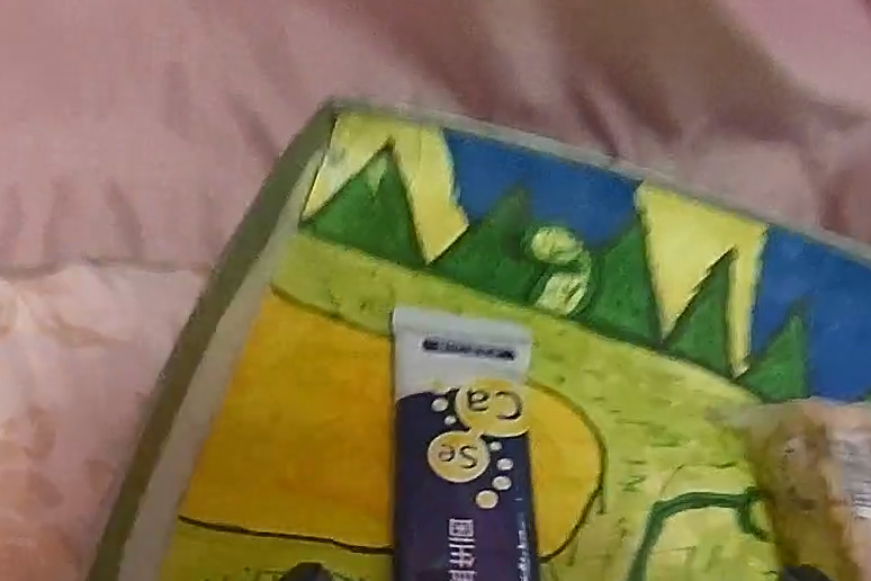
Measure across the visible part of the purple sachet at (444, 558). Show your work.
True size: about 3.6 cm
Endpoints: (394, 558), (537, 558)
Size in pixels = 537 - 394 = 143 px
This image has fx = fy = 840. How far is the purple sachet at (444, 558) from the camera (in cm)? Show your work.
Distance = focal length * true size / size in pixels = 840 * 3.6 / 143 = 21.1 cm
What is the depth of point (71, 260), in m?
0.231
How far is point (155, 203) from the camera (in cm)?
25.4
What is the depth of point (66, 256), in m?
0.231
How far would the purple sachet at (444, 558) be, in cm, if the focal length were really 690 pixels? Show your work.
Distance = focal length * true size / size in pixels = 690 * 3.6 / 143 = 17.4 cm
